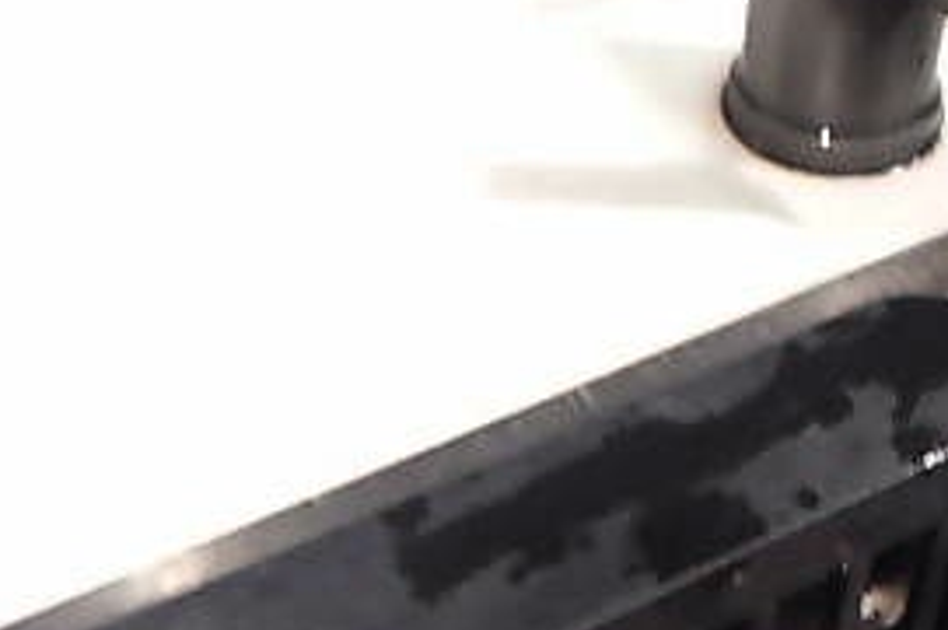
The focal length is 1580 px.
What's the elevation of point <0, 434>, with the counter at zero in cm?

0.0 centimeters

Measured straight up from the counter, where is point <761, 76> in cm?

1.6 centimeters

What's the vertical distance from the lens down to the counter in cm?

20.5 centimeters

